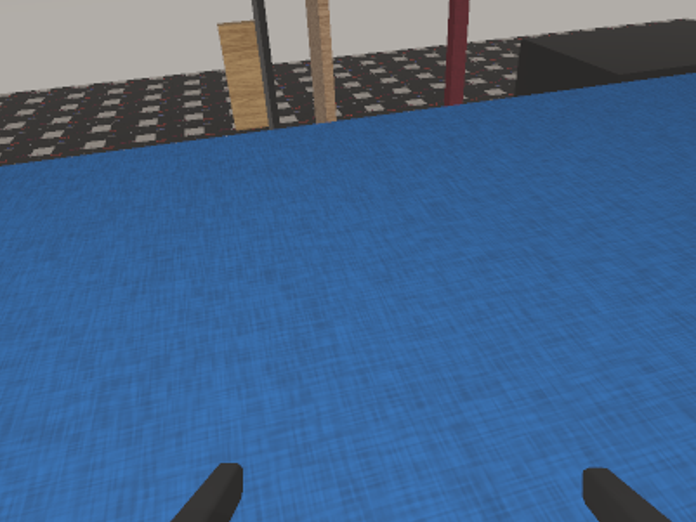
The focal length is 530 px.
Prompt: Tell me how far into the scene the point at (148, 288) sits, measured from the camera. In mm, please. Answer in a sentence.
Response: The distance between the lens and the point at (148, 288) is 311 mm.

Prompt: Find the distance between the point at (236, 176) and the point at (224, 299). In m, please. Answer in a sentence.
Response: The distance of the point at (236, 176) from the point at (224, 299) is about 0.166 m.

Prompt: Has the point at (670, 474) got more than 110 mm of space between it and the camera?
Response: Yes

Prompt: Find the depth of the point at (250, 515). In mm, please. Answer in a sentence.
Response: The point at (250, 515) sits 192 mm from the camera.

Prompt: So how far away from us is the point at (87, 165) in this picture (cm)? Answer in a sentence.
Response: Measured from the camera, the point at (87, 165) is 46.9 cm away.

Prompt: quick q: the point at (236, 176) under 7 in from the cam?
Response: No

